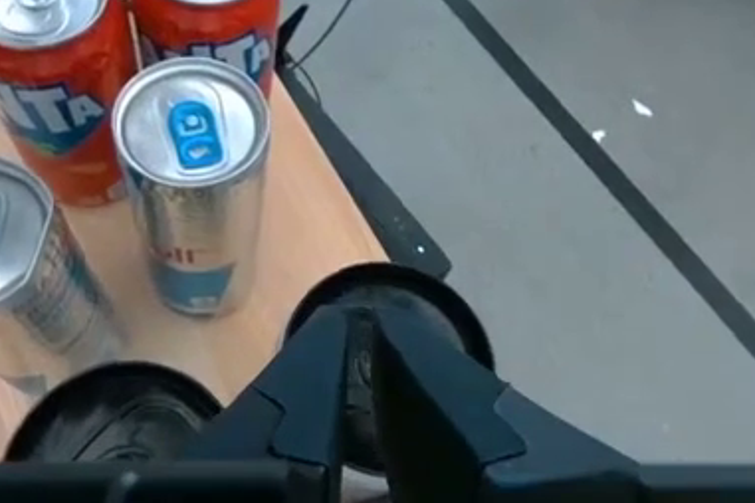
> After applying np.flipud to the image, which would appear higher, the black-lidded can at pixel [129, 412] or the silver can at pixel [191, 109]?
the black-lidded can
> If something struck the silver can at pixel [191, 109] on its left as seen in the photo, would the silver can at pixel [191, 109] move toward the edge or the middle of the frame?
the middle
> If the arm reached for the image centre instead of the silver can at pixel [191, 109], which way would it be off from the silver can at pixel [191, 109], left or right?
right
